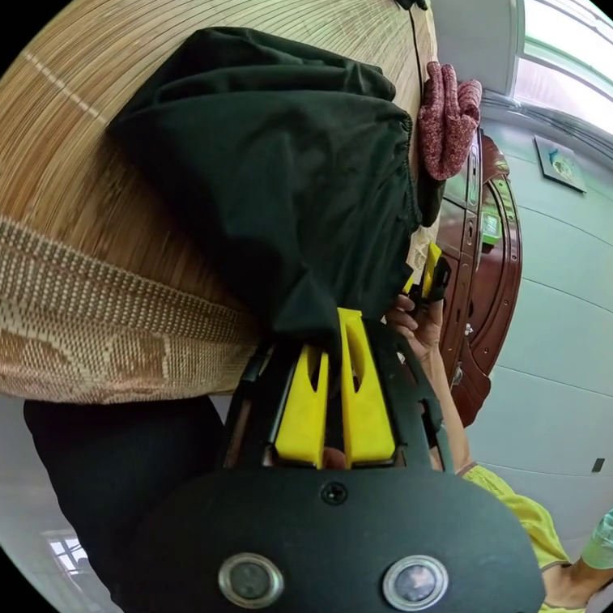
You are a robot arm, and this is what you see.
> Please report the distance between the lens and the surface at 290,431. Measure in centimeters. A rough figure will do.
Looks like 7 cm.
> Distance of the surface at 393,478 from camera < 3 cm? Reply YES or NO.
NO
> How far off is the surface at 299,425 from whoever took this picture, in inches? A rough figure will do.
Roughly 3 in.
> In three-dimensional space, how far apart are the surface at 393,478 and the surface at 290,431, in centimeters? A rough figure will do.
Close to 3 cm.
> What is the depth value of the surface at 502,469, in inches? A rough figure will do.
Approximately 37 in.
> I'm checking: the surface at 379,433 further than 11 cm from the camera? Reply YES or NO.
NO
